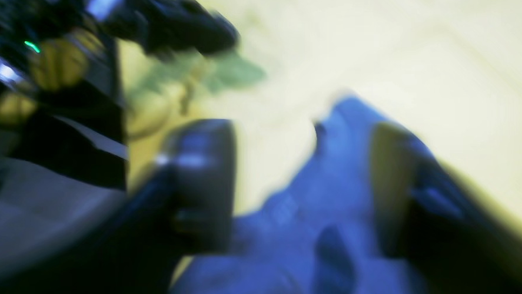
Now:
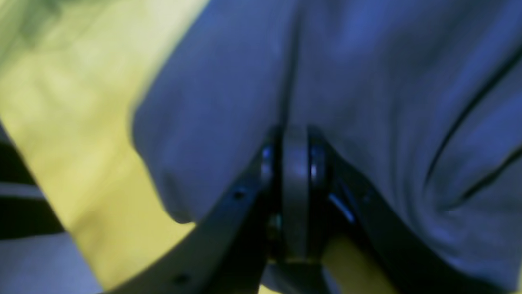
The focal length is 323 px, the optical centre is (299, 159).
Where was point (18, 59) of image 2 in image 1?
[143, 149]
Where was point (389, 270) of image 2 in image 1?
on the gripper
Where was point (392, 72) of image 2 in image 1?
out of view
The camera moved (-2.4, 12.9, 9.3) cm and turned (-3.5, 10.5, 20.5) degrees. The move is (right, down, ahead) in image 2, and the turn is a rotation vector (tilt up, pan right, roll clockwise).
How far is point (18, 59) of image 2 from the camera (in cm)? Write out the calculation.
In image 1: (143, 149)
Lens distortion: small
With the camera's turn undone = (143, 149) rotated by (3.5, -10.5, -20.5) degrees = (67, 200)
Parallax in y = 200 - 59 = 141 px
Pixels from centre = 200 - 159 = 41 px
Depth = (focal length × move down - pixels from centre × move ahead) / parallax = (323 × 12.9 - 41 × 9.3) / 141 = (4166.7 - 381.3) / 141 = 3785.4 / 141 = 26.8 cm
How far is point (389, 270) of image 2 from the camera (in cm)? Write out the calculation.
In image 1: it moves with the camera, so can't triangulate
Depth by eye ≈ 5.9 cm
